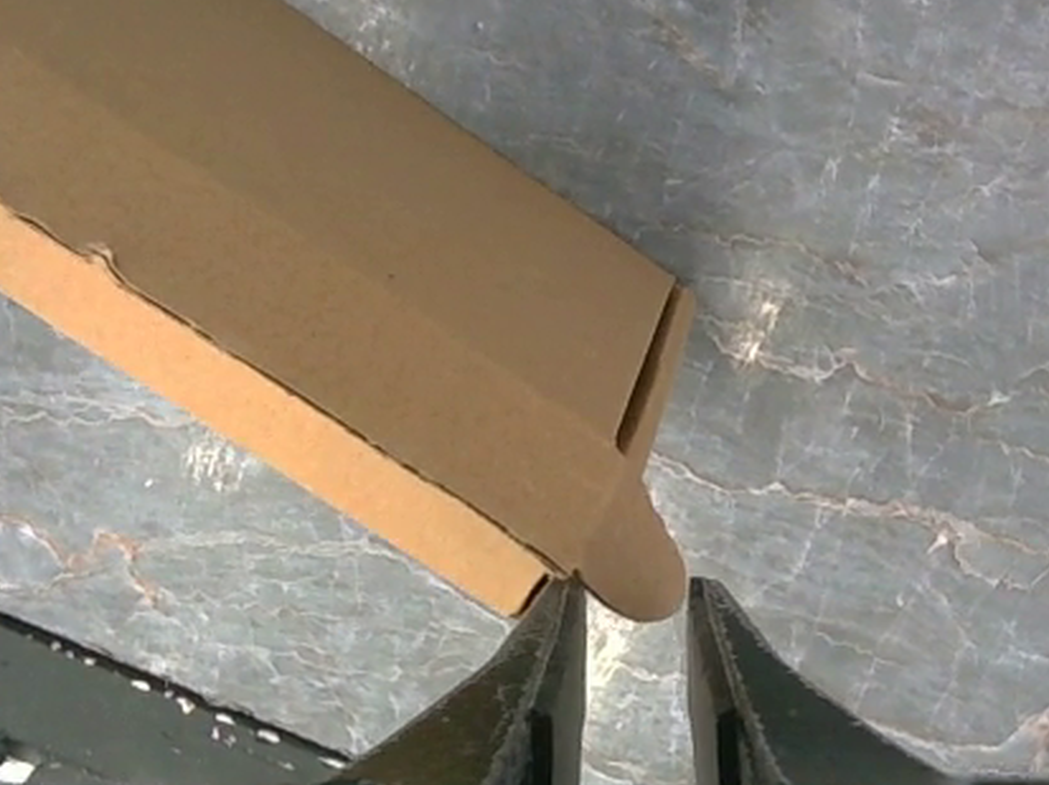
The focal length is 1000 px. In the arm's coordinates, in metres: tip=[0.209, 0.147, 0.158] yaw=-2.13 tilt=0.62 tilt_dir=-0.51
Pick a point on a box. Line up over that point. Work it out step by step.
Box: pixel (102, 120)
Going straight down, the gripper lands at: (635, 580)
Gap right in the picture: about -0.085 m
Gap up in the picture: about 0.071 m
Picture right, in the arm's axes = (cos(yaw), sin(yaw)) = (cos(-2.13), sin(-2.13)) = (-0.531, -0.848)
Picture up, in the arm's axes = (-sin(yaw), cos(yaw)) = (0.848, -0.531)
Move = gap right * picture right + gap up * picture up = -0.085 * (-0.531, -0.848) + 0.071 * (0.848, -0.531) = (0.105, 0.034) m
Goal = tip + move = (0.209, 0.147) + (0.105, 0.034) = (0.314, 0.181) m
Distance to move = sqrt(0.105^2 + 0.034^2) = 0.110 m
Already lined up (within 0.02 m)? 0.110 >= 0.02, so no
